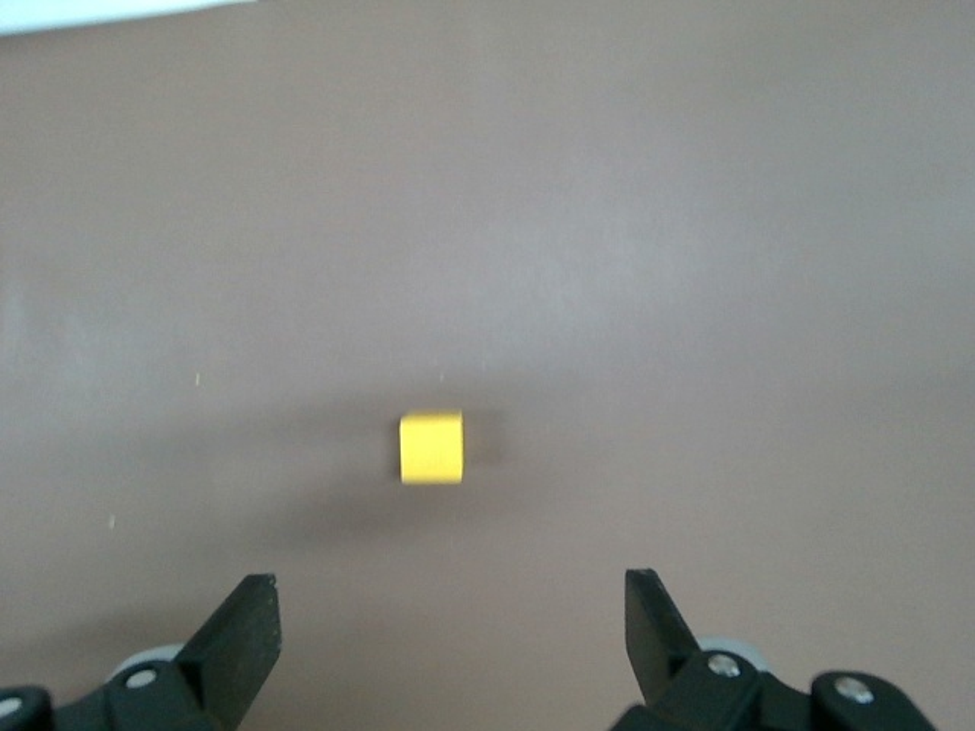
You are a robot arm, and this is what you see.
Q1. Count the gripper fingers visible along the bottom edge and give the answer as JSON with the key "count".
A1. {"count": 2}

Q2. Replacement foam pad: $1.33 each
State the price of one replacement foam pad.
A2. $1.33

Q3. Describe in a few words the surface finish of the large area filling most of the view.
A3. Plain, smooth, with a faint sheen

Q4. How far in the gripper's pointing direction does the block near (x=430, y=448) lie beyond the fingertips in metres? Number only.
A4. 0.318

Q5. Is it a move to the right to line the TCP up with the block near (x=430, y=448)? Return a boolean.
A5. False

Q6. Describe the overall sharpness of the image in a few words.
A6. Slightly soft and blurry

